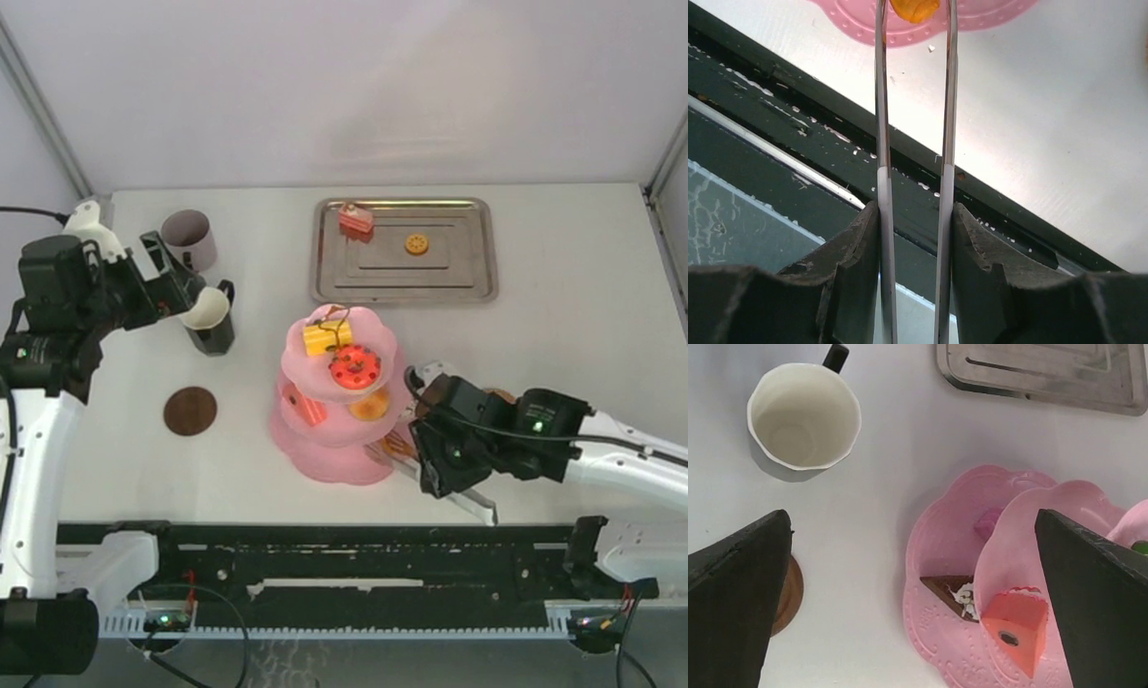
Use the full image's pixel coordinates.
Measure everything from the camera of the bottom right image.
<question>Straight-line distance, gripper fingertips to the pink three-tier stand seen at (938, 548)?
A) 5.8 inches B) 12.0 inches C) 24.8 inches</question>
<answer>B</answer>
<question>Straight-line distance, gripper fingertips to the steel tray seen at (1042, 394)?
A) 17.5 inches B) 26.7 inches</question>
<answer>A</answer>
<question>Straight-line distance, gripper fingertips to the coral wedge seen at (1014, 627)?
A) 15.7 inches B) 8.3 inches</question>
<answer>B</answer>
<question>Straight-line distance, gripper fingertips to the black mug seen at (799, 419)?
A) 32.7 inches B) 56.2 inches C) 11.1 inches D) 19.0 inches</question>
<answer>C</answer>
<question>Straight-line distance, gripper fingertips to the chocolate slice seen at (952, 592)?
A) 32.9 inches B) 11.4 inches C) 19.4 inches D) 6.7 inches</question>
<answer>B</answer>
